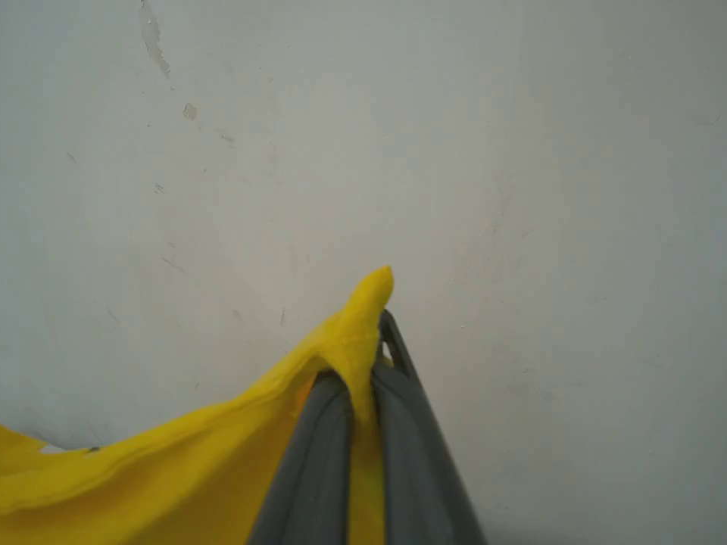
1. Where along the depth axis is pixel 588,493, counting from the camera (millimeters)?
Approximately 481 mm.
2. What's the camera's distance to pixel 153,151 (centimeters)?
It's roughly 44.4 cm from the lens.
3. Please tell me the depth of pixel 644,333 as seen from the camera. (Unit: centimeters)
I'd estimate 39.3 cm.
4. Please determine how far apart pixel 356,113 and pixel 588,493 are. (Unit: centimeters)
roughly 55.9 cm
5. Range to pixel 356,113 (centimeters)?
I'd estimate 37.9 cm.
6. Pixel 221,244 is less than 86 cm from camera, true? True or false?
True.
